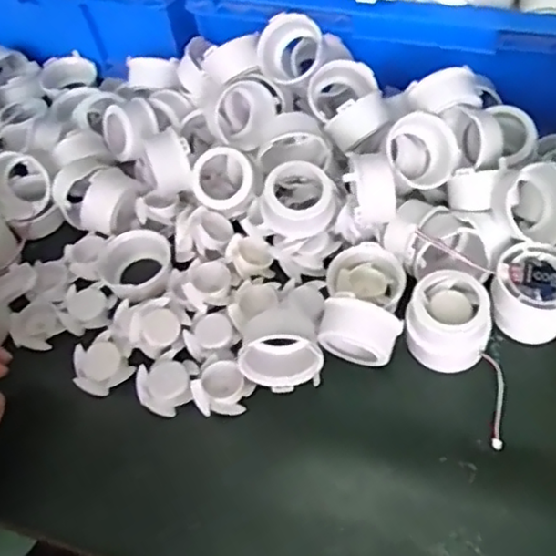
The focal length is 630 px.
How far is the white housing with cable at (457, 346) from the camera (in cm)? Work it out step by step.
Edge pixels: (463, 272), (493, 448)
Actual size ~ 11.8 cm
Size in the image = sqrt((493 - 463)**2 + (448 - 272)**2) = 179 px
Distance = focal length * actual size / size in the image = 630 * 11.8 / 179 = 41.5 cm
